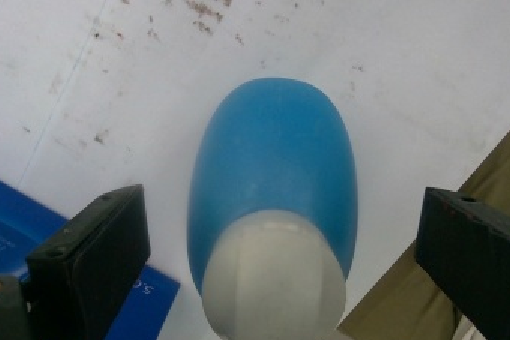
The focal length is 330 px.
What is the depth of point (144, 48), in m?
0.23
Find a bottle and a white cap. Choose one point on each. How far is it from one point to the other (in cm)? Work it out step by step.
Bottle: pixel (272, 226), depth: about 7.1 cm
White cap: pixel (273, 286), depth: about 6.3 cm
Offset across the image: about 1.1 cm
Depth offset = 7.1 - 6.3 = 0.8 cm
Total distance = sqrt(offset across the image^2 + depth offset^2) = sqrt(1.1^2 + 0.8^2) = 1.4 cm
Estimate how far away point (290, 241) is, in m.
0.07
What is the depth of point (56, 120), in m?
0.25
